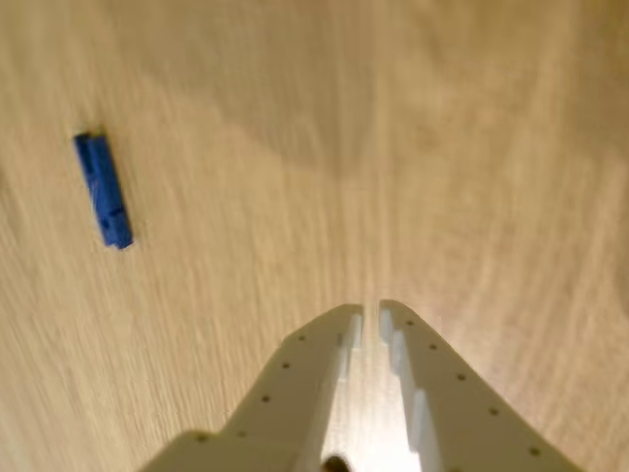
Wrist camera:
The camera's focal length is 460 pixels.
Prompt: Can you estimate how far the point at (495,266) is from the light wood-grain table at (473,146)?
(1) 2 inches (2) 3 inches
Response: 1

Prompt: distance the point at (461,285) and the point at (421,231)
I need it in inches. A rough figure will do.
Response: 1 inch.

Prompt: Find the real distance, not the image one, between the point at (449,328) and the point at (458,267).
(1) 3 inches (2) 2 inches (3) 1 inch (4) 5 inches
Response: 3

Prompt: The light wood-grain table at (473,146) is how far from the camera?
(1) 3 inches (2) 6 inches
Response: 2

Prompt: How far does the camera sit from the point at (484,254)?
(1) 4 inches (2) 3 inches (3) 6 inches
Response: 3

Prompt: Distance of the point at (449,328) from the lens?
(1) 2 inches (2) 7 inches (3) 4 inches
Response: 2

